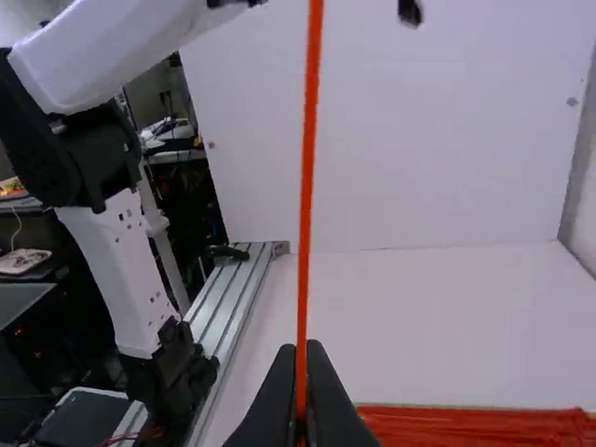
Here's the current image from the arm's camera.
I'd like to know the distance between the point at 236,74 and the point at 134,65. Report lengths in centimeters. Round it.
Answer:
53 centimeters
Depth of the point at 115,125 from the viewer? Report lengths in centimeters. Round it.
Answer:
34 centimeters
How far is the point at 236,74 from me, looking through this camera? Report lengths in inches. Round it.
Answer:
30 inches
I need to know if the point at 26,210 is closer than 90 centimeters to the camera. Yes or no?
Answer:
No
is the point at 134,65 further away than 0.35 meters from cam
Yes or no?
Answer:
No
